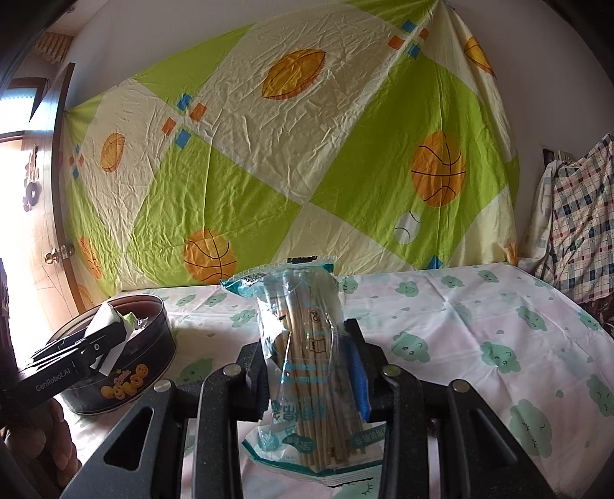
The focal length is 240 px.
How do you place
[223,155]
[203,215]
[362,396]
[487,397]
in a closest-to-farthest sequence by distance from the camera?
[362,396]
[487,397]
[223,155]
[203,215]

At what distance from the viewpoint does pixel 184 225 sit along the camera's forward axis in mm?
497

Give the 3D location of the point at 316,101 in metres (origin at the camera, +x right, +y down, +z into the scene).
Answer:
(0.014, -0.324, 0.387)

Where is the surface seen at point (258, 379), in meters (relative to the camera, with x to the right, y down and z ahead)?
(-0.019, 0.043, 0.079)

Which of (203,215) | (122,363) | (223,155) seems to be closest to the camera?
(122,363)

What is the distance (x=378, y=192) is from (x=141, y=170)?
1.925ft

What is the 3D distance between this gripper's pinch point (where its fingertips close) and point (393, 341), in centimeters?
18.7

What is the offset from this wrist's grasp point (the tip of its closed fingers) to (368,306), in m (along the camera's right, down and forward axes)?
(0.094, 0.033, 0.242)

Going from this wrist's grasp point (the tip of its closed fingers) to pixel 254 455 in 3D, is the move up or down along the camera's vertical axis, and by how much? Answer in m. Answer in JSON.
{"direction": "down", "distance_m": 0.053}

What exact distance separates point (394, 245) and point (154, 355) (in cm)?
47.8

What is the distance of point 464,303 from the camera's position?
0.315 m

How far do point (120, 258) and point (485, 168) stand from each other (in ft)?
3.268

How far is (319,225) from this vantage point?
1.601 feet

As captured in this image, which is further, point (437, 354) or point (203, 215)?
point (203, 215)

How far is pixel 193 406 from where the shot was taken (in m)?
0.064

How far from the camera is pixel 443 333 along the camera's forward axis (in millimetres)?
262

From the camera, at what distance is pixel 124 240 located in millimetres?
534

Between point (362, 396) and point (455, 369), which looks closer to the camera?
point (362, 396)

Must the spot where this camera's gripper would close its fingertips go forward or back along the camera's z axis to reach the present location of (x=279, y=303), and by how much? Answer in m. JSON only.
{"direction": "back", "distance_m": 0.024}

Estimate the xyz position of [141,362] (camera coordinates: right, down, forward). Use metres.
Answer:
(-0.207, 0.121, 0.217)

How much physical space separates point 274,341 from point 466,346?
248mm

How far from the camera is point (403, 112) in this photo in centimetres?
37.9

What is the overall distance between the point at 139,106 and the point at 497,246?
3.201 ft

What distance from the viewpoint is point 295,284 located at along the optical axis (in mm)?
108

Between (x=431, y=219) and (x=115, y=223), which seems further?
(x=115, y=223)

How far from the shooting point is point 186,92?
1.290ft

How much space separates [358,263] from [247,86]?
1.523 feet
